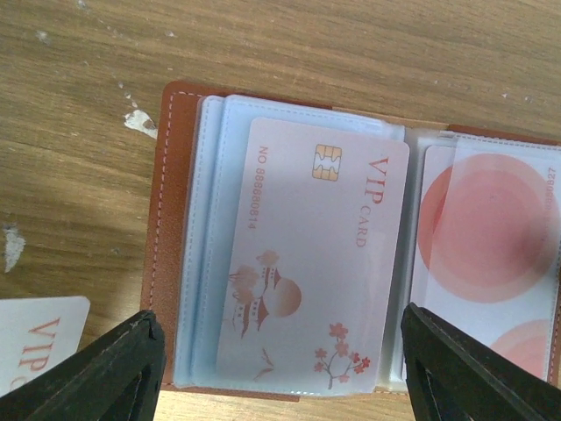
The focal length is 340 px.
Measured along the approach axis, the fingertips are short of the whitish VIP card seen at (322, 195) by 2.8 cm.
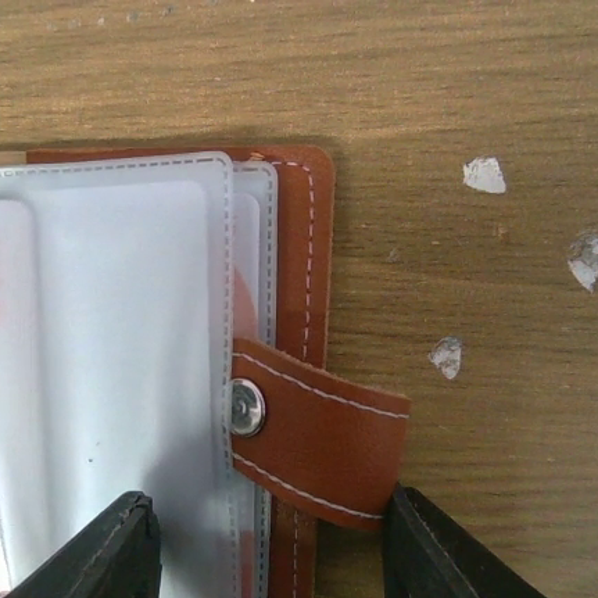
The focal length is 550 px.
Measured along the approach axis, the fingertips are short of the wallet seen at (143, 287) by 1.3 cm.
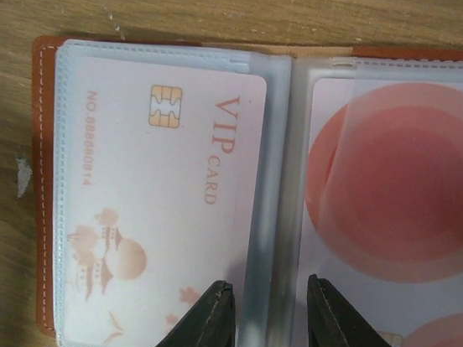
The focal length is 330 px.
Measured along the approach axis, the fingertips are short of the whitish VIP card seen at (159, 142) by 1.7 cm.
